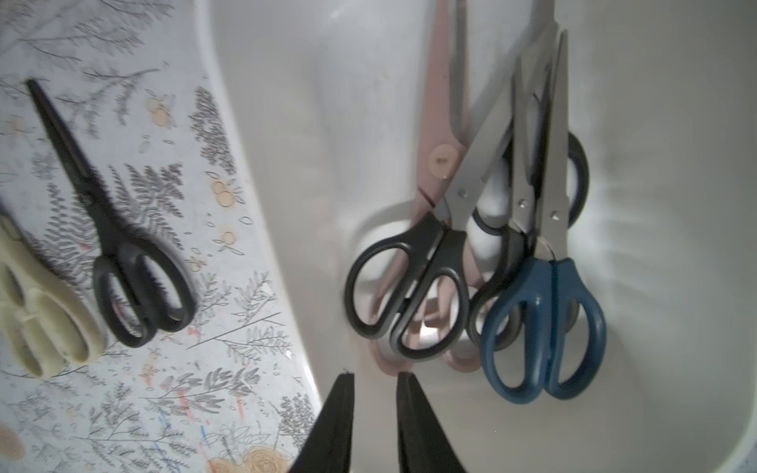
Let me know whether the dark blue handle at (529, 289) exceeds 1 cm in width. Reply YES or NO.

YES

